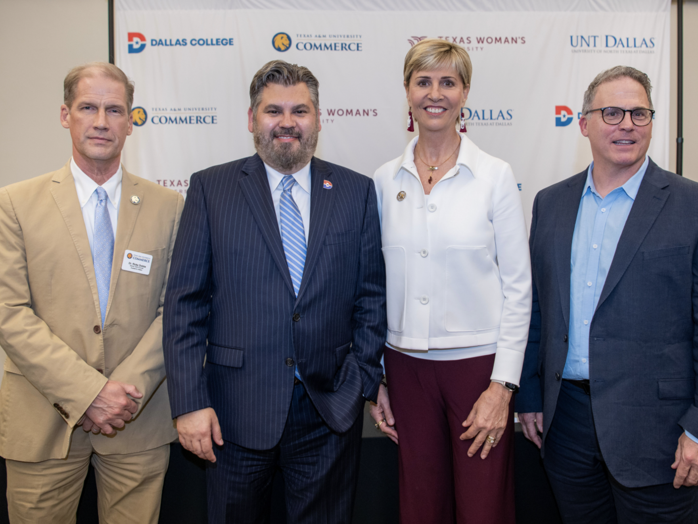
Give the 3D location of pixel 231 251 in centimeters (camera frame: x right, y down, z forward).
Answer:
(-38, -3, 153)

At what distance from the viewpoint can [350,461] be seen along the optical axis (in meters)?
1.65

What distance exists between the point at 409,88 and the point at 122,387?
149 centimetres

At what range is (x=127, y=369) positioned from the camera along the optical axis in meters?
1.71

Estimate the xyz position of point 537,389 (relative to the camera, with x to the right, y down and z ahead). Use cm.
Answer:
(74, 50, 184)

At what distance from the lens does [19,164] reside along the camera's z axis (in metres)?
3.47

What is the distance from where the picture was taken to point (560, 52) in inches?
134

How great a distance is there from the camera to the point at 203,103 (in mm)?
3409

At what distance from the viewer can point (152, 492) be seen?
1.81 m

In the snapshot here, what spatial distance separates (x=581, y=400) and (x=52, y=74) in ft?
12.8

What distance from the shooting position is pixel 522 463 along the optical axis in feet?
6.99

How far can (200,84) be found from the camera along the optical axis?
3396 millimetres

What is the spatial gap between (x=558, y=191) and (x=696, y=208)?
1.56 feet

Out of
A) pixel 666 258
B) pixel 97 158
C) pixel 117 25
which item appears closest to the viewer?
pixel 666 258

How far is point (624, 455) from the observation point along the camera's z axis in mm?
1526

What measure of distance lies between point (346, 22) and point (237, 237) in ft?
8.12

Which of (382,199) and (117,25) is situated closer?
(382,199)

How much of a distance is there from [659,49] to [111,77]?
11.9 feet

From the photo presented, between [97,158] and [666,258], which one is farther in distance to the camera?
[97,158]

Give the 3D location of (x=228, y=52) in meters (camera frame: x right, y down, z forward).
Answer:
(-0.85, -1.48, 3.38)

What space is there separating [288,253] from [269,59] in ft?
7.59

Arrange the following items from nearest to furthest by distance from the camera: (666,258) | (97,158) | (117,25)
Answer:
(666,258) → (97,158) → (117,25)

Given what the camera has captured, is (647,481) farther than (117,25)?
No
